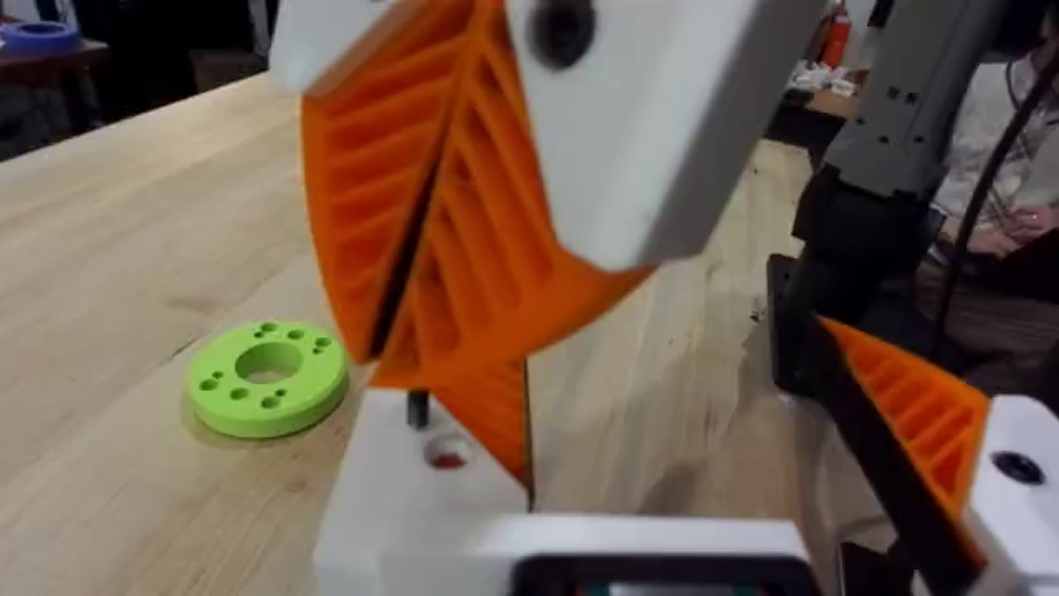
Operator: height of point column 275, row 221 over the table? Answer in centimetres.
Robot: 0.0 centimeters.
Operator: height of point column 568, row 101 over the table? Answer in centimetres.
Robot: 25.4 centimeters.
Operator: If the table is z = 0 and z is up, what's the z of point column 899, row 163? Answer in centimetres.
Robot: 15.8 centimeters.
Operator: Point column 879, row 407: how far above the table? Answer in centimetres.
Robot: 17.5 centimeters.
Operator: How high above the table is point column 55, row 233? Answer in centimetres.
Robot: 0.0 centimeters.
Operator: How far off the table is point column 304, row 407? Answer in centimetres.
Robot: 1.9 centimeters.
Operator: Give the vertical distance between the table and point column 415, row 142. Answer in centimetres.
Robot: 23.6 centimeters.
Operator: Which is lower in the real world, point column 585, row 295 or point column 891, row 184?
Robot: Point column 891, row 184.
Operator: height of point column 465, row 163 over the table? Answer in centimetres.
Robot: 23.7 centimeters.
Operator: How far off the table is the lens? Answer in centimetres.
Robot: 27.7 centimeters.
